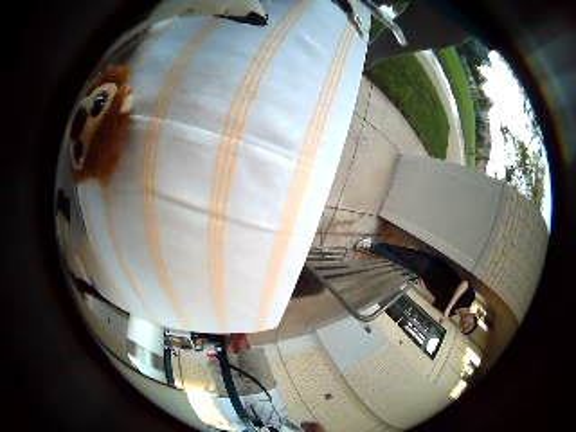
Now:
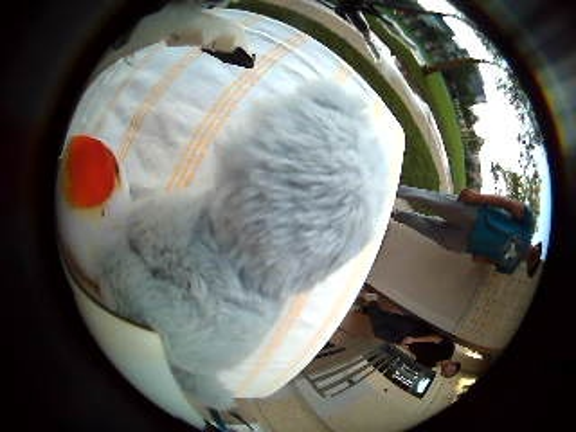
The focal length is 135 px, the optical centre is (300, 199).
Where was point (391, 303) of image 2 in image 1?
[406, 240]
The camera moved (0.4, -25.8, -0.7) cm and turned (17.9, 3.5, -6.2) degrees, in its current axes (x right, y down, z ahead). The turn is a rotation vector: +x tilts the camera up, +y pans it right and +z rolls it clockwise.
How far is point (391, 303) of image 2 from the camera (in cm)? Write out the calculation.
Match in image 1: (406, 240)
Lens distortion: too large to triangulate
Depth by eye ≈ 117.7 cm
